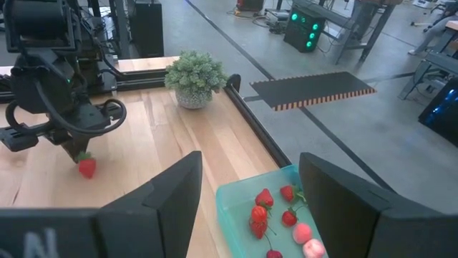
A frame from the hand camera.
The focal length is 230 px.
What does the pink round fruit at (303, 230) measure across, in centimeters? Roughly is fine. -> I'd estimate 3 cm.
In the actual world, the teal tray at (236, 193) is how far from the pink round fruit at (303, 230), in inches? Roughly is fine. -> Just about 5 in.
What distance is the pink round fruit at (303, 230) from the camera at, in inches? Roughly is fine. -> Roughly 15 in.
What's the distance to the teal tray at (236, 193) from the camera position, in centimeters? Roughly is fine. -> Maybe 41 cm.
